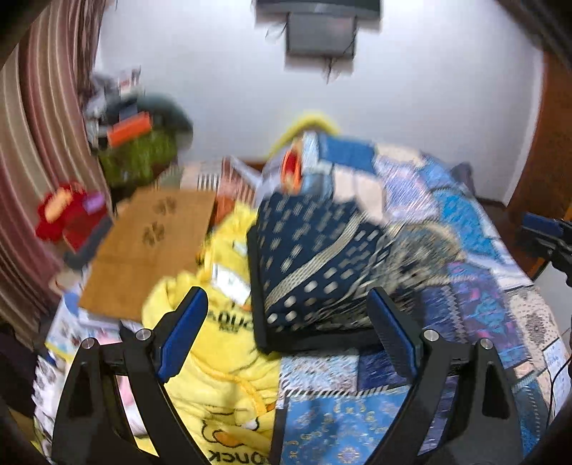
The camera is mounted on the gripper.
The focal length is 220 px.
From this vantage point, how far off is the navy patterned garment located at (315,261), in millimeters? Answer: 226
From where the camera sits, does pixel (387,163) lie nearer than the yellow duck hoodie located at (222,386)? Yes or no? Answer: no
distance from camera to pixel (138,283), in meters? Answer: 0.403
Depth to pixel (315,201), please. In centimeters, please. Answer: 33.4
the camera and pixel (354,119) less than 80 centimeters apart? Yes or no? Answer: no
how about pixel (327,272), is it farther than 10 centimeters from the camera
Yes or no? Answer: yes
